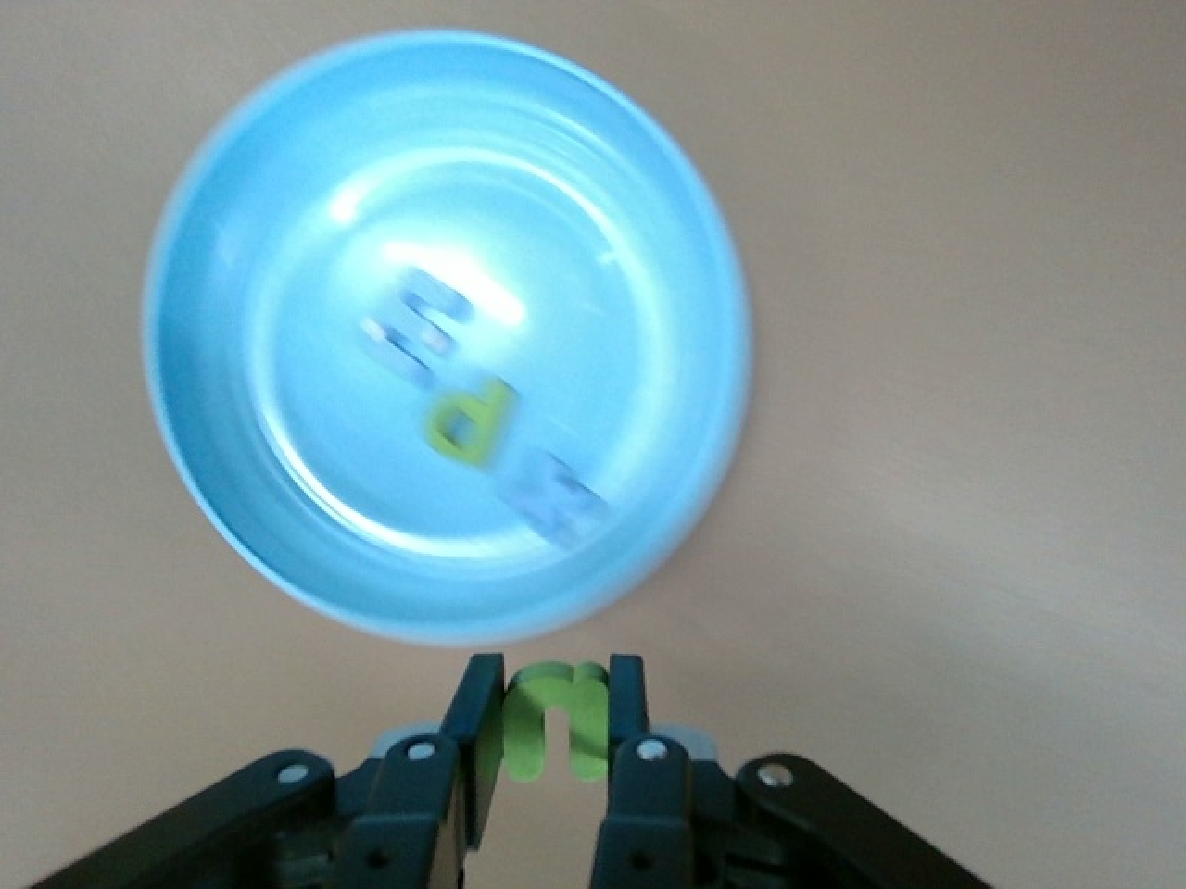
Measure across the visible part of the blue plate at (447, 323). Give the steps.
Actual span: about 19.7 cm
Opposite edges: (237, 548), (659, 126)
Span in pixels = sqrt((659 - 237)^2 + (548 - 126)^2) = 597 px
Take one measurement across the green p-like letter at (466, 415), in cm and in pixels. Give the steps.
Actual span: about 2.4 cm
Opposite edges: (435, 402), (498, 429)
Span in pixels = sqrt((498 - 435)^2 + (429 - 402)^2) = 69 px
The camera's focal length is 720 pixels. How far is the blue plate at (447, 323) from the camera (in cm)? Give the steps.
Distance from the camera = focal length * actual span / span in pixels = 720 * 19.7 / 597 = 23.8 cm
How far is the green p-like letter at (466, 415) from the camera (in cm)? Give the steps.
Distance from the camera = focal length * actual span / span in pixels = 720 * 2.4 / 69 = 25.0 cm
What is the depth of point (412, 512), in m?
0.258
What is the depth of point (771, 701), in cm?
26.8
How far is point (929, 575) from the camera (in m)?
0.262
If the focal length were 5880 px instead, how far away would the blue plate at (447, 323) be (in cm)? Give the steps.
Distance from the camera = focal length * actual span / span in pixels = 5880 * 19.7 / 597 = 194.0 cm
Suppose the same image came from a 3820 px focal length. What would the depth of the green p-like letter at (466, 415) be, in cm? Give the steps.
Distance from the camera = focal length * actual span / span in pixels = 3820 * 2.4 / 69 = 132.9 cm
